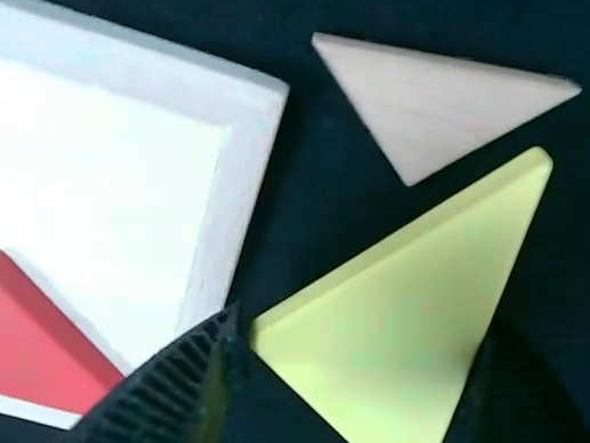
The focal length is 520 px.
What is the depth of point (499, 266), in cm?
10.7
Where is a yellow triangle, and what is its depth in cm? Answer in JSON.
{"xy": [406, 352], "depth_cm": 11.9}
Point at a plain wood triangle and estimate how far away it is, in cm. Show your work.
Position in the image: (441, 95)
Endpoints: (426, 177), (448, 57)
Size in the image = sqrt((448 - 426)^2 + (177 - 57)^2) = 122 px
Physical size ≈ 2.5 cm
Depth = focal length * physical size / size in the image = 520 * 2.5 / 122 = 10.7 cm
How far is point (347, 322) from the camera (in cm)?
11.8
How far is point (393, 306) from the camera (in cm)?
11.4
